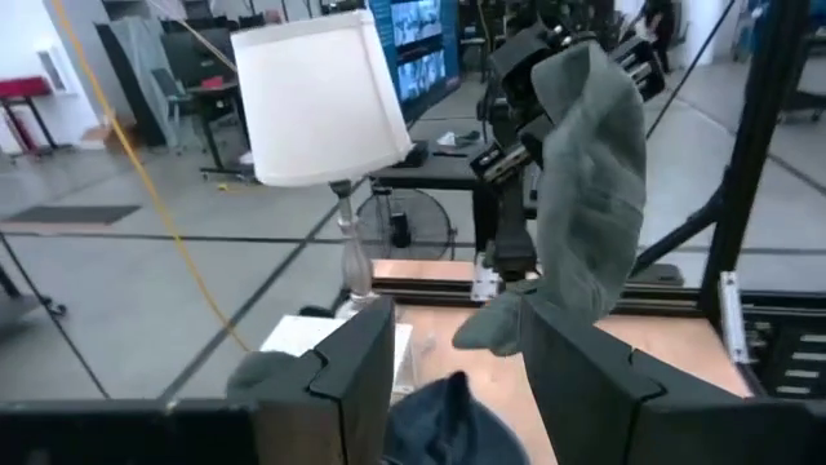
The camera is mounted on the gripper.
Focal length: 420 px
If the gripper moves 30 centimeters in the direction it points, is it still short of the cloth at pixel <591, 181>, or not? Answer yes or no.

no

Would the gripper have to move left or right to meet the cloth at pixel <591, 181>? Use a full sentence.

Relative to the end effector, the cloth at pixel <591, 181> falls on the right.

